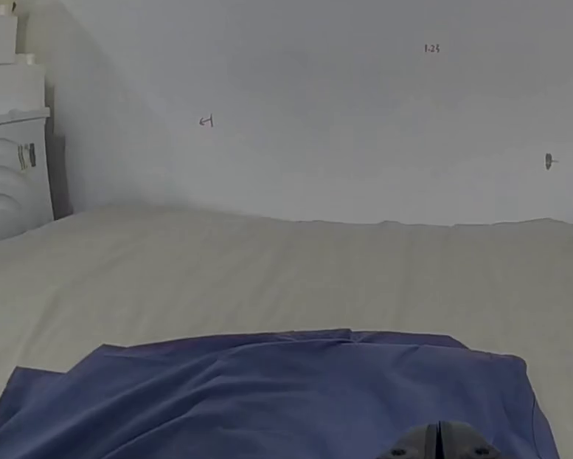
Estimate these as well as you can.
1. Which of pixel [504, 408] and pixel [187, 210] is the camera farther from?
pixel [187, 210]
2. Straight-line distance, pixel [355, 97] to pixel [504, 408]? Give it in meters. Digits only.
0.918
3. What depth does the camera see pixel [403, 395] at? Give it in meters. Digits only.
0.365
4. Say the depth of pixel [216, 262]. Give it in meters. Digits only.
0.810
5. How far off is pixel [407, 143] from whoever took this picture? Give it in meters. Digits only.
1.066
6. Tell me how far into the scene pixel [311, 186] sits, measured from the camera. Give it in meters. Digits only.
1.178
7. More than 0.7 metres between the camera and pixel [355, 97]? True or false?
true
